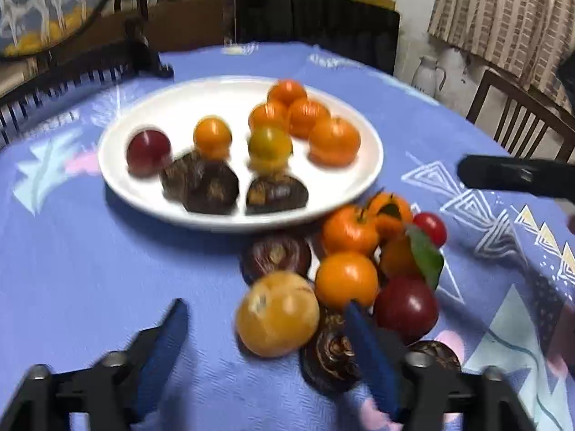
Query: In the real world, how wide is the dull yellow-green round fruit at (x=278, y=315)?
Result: 1.6 inches
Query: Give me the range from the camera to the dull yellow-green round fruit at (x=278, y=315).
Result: 4.8 inches
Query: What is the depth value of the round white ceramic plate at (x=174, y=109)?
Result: 11.4 inches
